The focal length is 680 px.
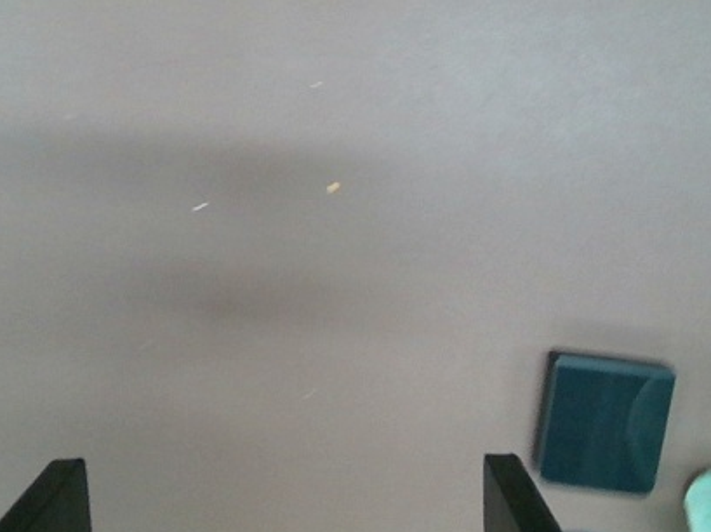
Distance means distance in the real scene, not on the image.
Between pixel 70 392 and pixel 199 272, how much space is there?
0.399 feet

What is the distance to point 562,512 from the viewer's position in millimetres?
440

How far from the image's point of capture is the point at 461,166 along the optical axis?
15.52 inches

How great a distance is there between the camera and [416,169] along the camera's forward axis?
1.299 ft

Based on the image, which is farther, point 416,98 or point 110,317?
point 110,317

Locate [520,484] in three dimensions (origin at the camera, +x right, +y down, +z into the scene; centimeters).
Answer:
(3.3, 4.3, 13.7)

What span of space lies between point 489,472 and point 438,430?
29.3cm

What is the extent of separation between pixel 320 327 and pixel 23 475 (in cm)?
23.0

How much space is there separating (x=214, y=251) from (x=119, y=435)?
0.468 ft

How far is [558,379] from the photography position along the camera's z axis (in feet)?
1.357

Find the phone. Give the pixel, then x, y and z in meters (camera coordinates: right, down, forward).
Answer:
[607, 423], at (0.152, 0.095, 0.417)

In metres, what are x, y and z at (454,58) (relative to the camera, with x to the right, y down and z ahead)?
(0.057, -0.119, 0.380)

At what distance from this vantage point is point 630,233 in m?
0.399

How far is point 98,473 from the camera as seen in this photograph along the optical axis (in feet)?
1.480

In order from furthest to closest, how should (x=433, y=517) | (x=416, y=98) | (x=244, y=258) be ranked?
(x=433, y=517) > (x=244, y=258) > (x=416, y=98)

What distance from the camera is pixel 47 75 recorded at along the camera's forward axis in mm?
394

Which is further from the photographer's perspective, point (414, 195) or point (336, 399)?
point (336, 399)

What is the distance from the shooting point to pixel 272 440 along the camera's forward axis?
439 millimetres
